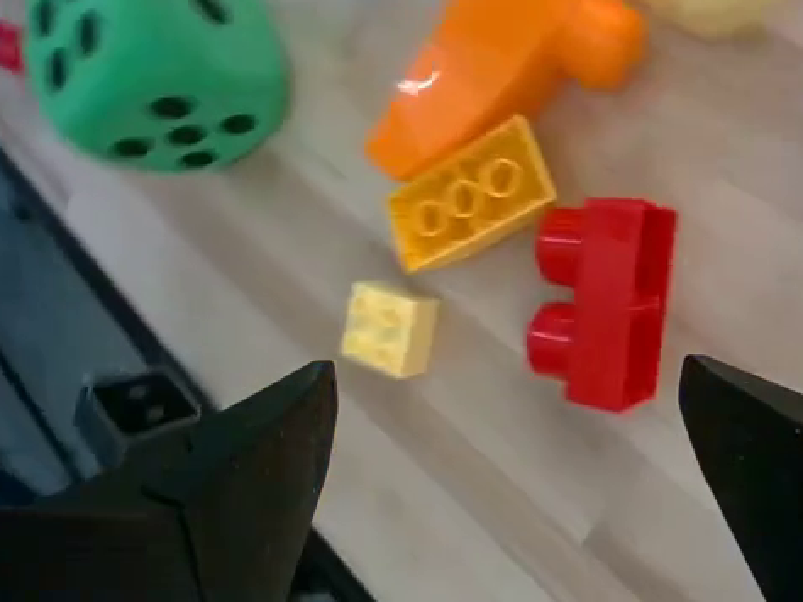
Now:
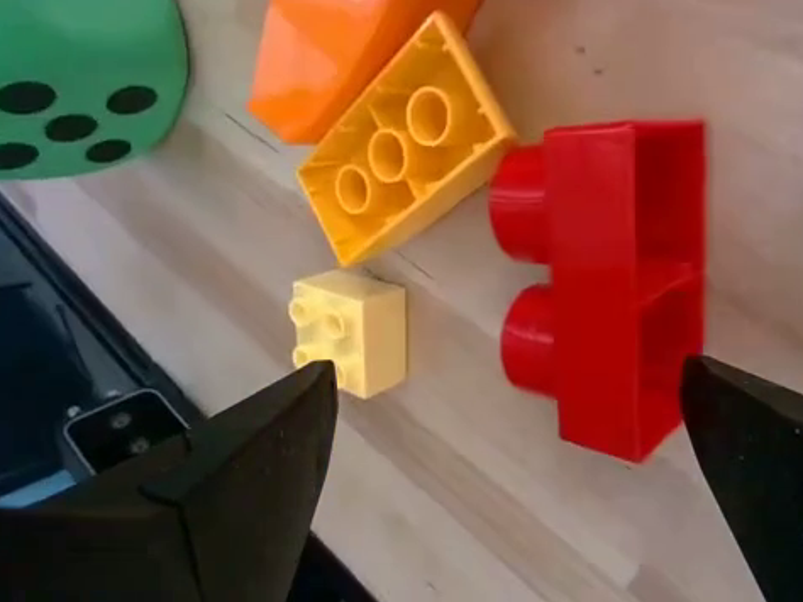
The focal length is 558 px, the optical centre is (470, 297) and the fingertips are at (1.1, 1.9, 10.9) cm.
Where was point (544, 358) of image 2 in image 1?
[561, 352]
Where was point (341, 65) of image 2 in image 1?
[442, 135]
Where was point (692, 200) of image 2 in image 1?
[665, 258]
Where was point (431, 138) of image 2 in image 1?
[498, 192]
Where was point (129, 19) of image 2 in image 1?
[257, 65]
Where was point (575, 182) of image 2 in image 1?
[603, 232]
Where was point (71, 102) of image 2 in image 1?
[198, 118]
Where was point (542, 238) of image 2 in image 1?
[573, 264]
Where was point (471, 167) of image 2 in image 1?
[524, 215]
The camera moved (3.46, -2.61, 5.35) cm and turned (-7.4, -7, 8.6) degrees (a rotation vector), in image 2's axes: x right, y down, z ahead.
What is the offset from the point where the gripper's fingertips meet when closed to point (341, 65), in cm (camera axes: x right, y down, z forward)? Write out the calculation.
Same point in image 1: (442, 135)
Lens distortion: small
With the camera's turn undone = (442, 135) rotated by (7.4, 7, -8.6) degrees = (480, 55)
Shift in x = 480 - 341 = 139 px
Pixels from centre = 480 - 470 = 10 px
Depth = (focal length * move right - pixels from centre * move ahead) / shift = (558 * 3.46 - 10 * 5.35) / 139 = (1930.68 - 53.5) / 139 = 1877.18 / 139 = 13.5 cm
Right of the camera = (x - centre x) * depth / focal length = (341 - 470) * 13.5 / 558 = -3.1 cm
Down from the camera = (y - centre y) * depth / focal length = (65 - 297) * 13.5 / 558 = -5.6 cm
Offset = (right, down, depth) - fingertips = (-3.1, -5.6, 13.5) - (1.1, 1.9, 10.9) = (-4.2, -7.5, 2.6) cm
Is that point where the fingertips would close? no
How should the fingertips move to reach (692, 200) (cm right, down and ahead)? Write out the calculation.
Same point in image 1: (665, 258)
Lens distortion: small
With the camera's turn undone = (665, 258) rotated by (7.4, 7, -8.6) degrees = (736, 144)
Shift in y = 144 - 200 = -56 px
Pixels from centre = 144 - 297 = -153 px
Depth = (focal length * move down - pixels from centre * move ahead) / shift = (558 * (-2.61) - (-153) * 5.35) / (-56) = (-1456.38 - (-818.55)) / (-56) = -637.83 / (-56) = 11.4 cm
Right of the camera = (x - centre x) * depth / focal length = (692 - 470) * 11.4 / 558 = 4.5 cm
Down from the camera = (y - centre y) * depth / focal length = (200 - 297) * 11.4 / 558 = -2.0 cm
Offset = (right, down, depth) - fingertips = (4.5, -2.0, 11.4) - (1.1, 1.9, 10.9) = (3.4, -3.9, 0.5) cm
Is that point where the fingertips would close? no
